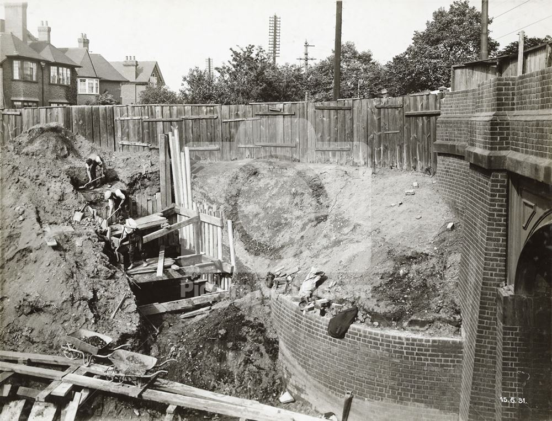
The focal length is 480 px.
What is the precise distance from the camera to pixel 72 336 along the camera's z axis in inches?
395

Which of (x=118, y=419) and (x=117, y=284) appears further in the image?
(x=117, y=284)

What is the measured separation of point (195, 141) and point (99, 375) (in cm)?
1034

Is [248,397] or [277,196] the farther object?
[277,196]

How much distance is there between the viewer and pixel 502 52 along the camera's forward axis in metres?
26.7

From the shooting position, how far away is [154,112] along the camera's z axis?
1792 cm

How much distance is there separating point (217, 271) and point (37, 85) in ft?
87.5

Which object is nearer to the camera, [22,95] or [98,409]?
[98,409]

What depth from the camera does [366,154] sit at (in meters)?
15.1

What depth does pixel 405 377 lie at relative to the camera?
8.17 m

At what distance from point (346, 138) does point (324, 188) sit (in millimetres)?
2440

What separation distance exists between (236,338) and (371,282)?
3217 mm

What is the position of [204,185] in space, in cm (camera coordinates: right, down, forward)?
(-230, -80, 1559)

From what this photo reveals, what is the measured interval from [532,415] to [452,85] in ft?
23.7

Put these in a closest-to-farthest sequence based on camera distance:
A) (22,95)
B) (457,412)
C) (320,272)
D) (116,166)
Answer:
(457,412) < (320,272) < (116,166) < (22,95)

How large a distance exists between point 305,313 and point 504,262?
3.69 meters

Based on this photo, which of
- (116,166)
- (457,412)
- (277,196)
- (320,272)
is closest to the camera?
(457,412)

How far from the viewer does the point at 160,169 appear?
1614 centimetres

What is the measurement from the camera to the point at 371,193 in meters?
12.9

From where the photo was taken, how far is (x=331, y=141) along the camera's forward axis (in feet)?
52.2

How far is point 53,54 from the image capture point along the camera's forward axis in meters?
34.3

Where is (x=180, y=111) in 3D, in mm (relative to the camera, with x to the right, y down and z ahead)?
(-3498, -3630, 17797)

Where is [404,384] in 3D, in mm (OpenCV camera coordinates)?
(2173, 2944, 8203)
